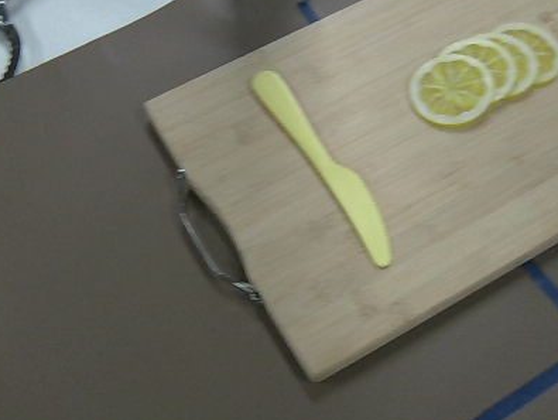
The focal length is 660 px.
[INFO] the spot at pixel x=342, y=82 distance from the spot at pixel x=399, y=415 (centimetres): 24
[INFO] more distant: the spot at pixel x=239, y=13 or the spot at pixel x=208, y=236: spot at pixel x=239, y=13
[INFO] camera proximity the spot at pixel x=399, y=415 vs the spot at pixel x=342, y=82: spot at pixel x=399, y=415
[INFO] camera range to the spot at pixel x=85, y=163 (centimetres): 48
